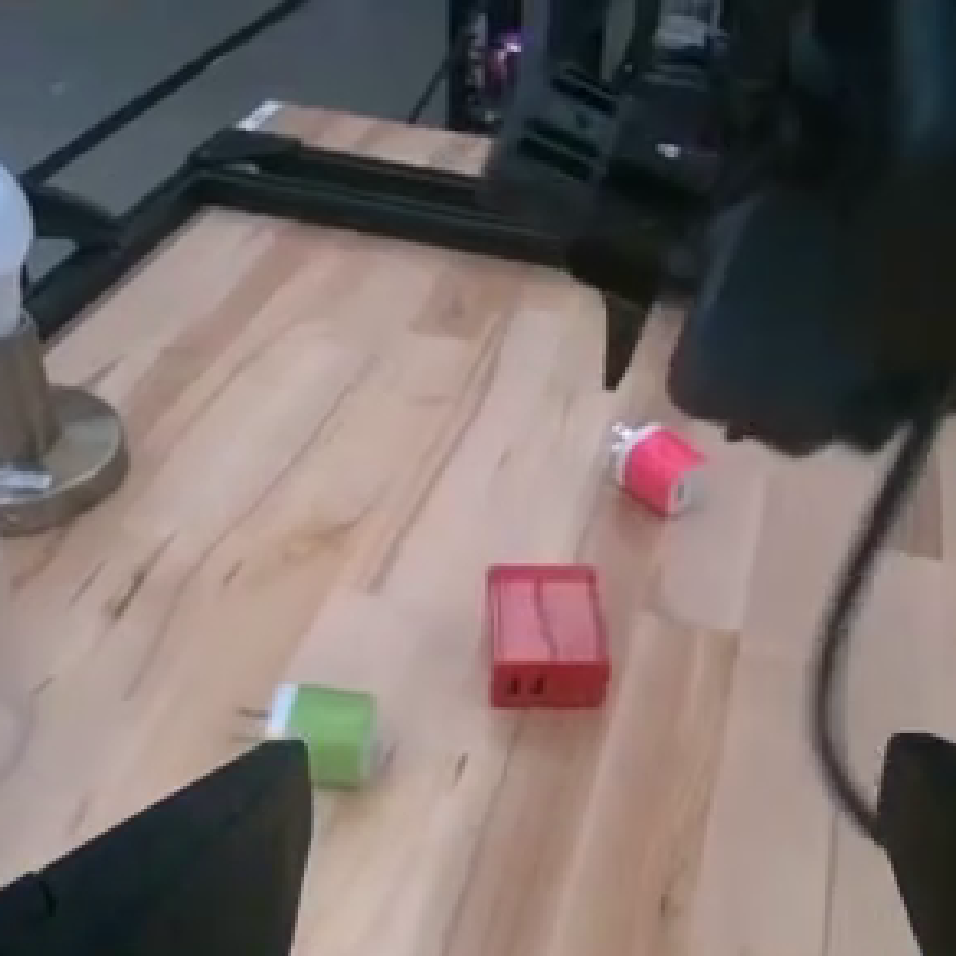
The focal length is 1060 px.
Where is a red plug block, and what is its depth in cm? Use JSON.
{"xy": [548, 636], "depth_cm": 42.8}
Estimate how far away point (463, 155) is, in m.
0.81
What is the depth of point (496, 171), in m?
0.30
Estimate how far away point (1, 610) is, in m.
0.45
